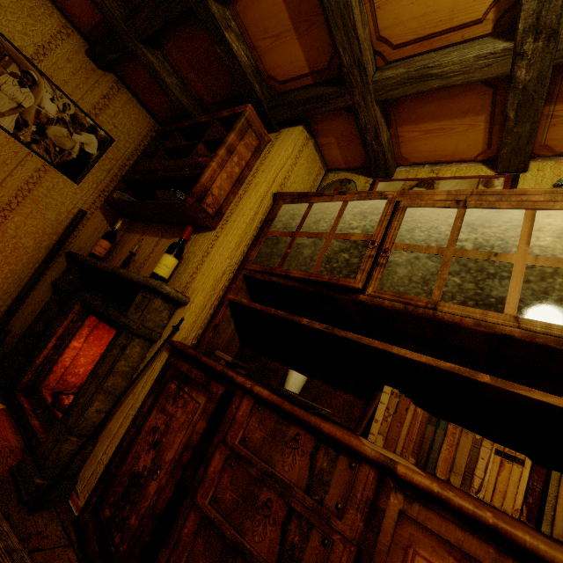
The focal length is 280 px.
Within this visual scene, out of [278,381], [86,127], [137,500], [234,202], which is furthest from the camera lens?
[86,127]

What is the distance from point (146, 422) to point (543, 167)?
2.75 meters

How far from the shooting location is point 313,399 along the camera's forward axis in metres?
1.61

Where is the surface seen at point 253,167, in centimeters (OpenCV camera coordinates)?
(-22, -92, 227)

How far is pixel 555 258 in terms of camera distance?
1091 millimetres

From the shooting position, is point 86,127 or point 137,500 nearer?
point 137,500

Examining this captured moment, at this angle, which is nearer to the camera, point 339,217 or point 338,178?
point 339,217

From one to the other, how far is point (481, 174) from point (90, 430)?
2929mm

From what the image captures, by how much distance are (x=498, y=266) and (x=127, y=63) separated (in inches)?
132

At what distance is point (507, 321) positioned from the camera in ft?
3.48

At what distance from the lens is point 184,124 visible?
2.62 m

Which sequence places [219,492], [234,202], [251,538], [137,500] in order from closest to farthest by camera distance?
1. [251,538]
2. [219,492]
3. [137,500]
4. [234,202]

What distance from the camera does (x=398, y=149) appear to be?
7.12 ft

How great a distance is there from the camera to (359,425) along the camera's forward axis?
130 centimetres

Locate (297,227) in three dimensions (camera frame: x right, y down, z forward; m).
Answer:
(0.11, -0.35, 1.82)

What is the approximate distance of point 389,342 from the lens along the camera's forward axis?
1596 millimetres

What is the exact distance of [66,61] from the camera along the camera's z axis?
246 cm

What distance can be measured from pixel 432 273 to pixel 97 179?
3095 millimetres

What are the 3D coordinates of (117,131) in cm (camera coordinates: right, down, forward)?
(-167, -152, 286)

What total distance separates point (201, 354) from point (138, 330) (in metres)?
0.40

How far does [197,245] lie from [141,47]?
5.44 feet

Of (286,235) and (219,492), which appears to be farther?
(286,235)

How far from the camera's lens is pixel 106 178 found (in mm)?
2852
